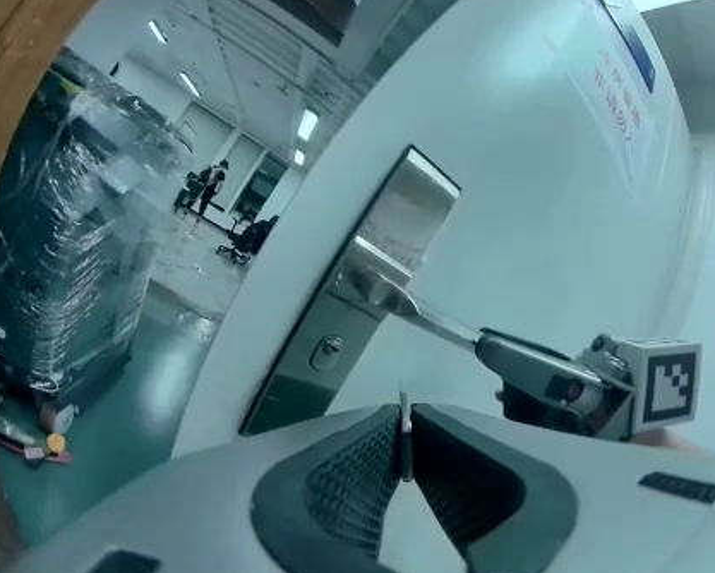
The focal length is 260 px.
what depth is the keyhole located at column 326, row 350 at 9.6 in
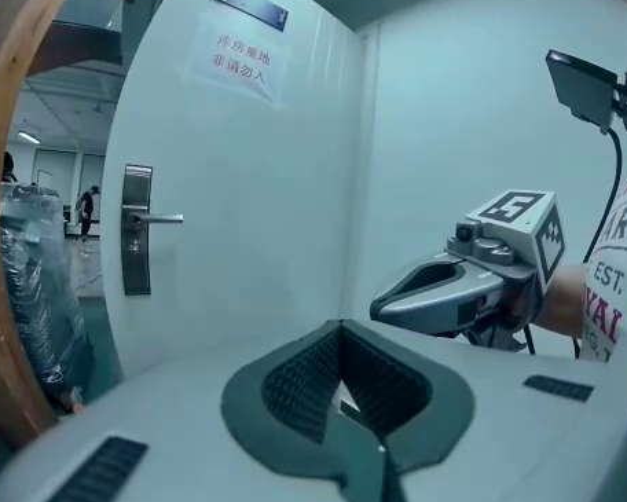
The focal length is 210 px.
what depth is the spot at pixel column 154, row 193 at 18.9 in
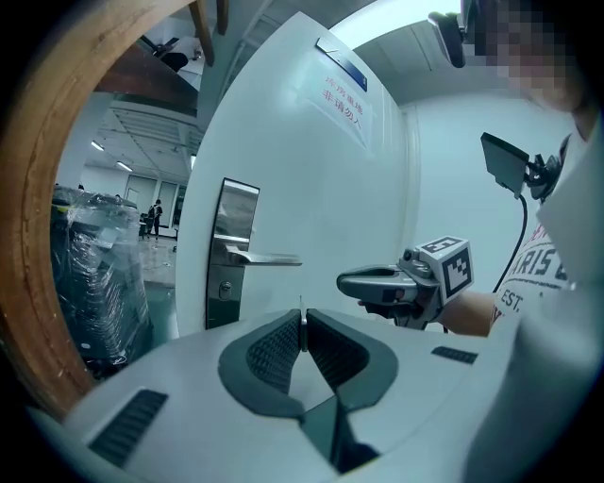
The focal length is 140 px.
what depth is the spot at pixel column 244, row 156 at 9.5 in
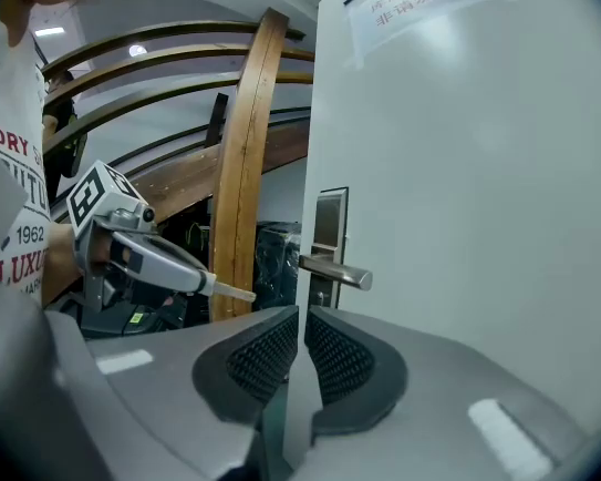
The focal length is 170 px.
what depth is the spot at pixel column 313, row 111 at 13.8 in
